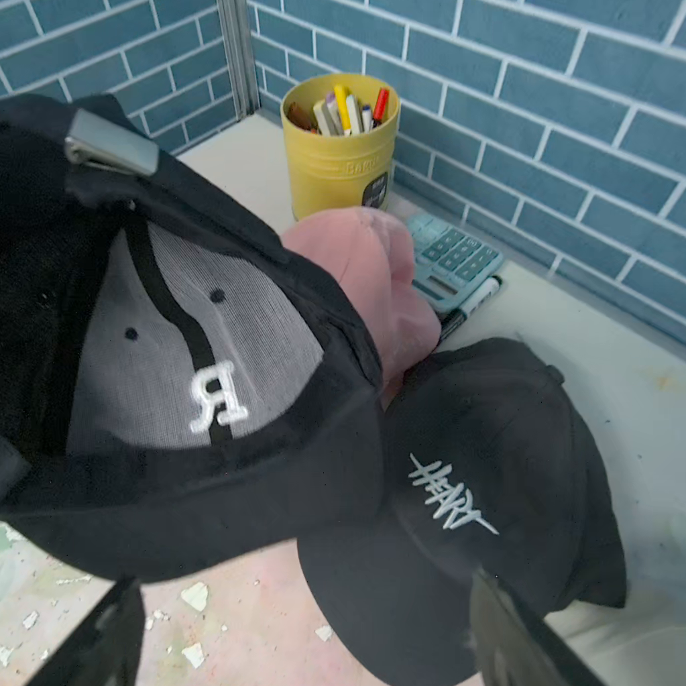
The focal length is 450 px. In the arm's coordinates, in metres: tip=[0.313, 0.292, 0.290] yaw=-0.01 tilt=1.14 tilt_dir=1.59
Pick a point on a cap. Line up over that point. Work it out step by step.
Cap: at (496, 499)
Where the gripper would land: (317, 682)
Gap right in the image ~ 0.133 m
Gap up in the image ~ 0.099 m
Image right, in the arm's axes = (cos(yaw), sin(yaw)) = (cos(-0.01), sin(-0.01)) = (1.000, -0.010)
Image up, in the arm's axes = (-sin(yaw), cos(yaw)) = (0.010, 1.000)
Move = gap right * image right + gap up * image up = 0.133 * (1.000, -0.010) + 0.099 * (0.010, 1.000) = (0.134, 0.098) m
Goal = tip + move = (0.313, 0.292) + (0.134, 0.098) = (0.447, 0.390) m
Length of the move = sqrt(0.134**2 + 0.098**2) = 0.166 m
Lined up to begin with (within 0.02 m)? 0.166 >= 0.02, so no
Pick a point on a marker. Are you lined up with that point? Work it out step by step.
Marker: at (456, 318)
Where the gripper would land: (317, 682)
Gap right in the image ~ 0.152 m
Gap up in the image ~ 0.289 m
Image right, in the arm's axes = (cos(yaw), sin(yaw)) = (cos(-0.01), sin(-0.01)) = (1.000, -0.010)
Image up, in the arm's axes = (-sin(yaw), cos(yaw)) = (0.010, 1.000)
Move = gap right * image right + gap up * image up = 0.152 * (1.000, -0.010) + 0.289 * (0.010, 1.000) = (0.155, 0.287) m
Goal = tip + move = (0.313, 0.292) + (0.155, 0.287) = (0.468, 0.579) m
Length of the move = sqrt(0.155**2 + 0.287**2) = 0.326 m
Lined up (within 0.02 m)? 0.326 >= 0.02, so no
